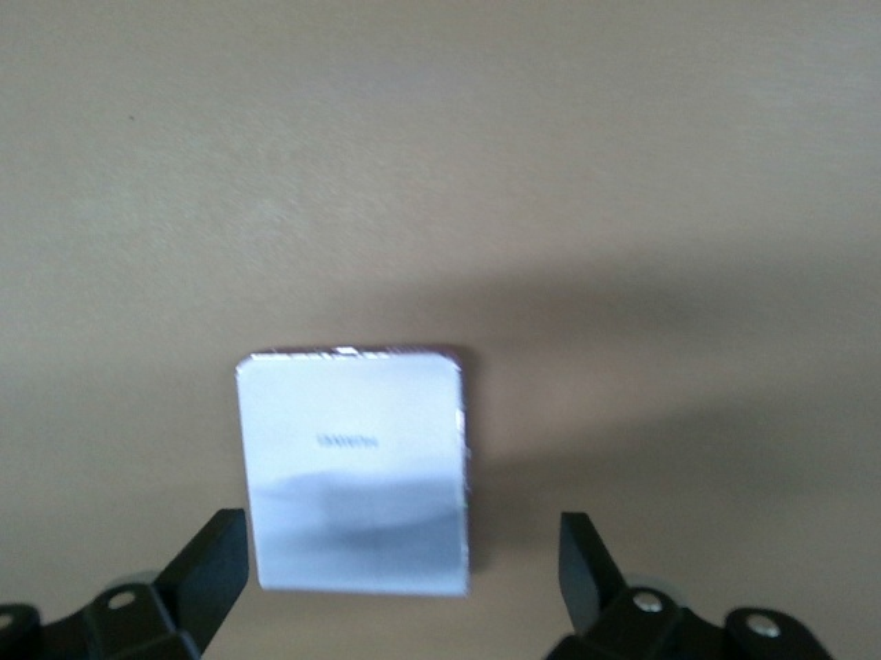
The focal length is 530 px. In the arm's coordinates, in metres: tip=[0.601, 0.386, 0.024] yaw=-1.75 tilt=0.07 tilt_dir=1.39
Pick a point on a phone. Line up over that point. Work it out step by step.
Phone: at (355, 468)
Going straight down, the gripper lands at: (414, 505)
Error right in the picture ≈ -0.020 m
Error up in the picture ≈ 0.013 m
Picture right, in the arm's axes = (cos(yaw), sin(yaw)) = (cos(-1.75), sin(-1.75)) = (-0.178, -0.984)
Picture up, in the arm's axes = (-sin(yaw), cos(yaw)) = (0.984, -0.178)
Move = error right × picture right + error up × picture up = -0.020 × (-0.178, -0.984) + 0.013 × (0.984, -0.178) = (0.016, 0.017) m
New position = tip + move = (0.601, 0.386) + (0.016, 0.017) = (0.617, 0.403) m
Length of the move = √(0.016² + 0.017²) = 0.023 m
Lined up before moving (within 0.02 m)? 0.023 ≥ 0.02, so no
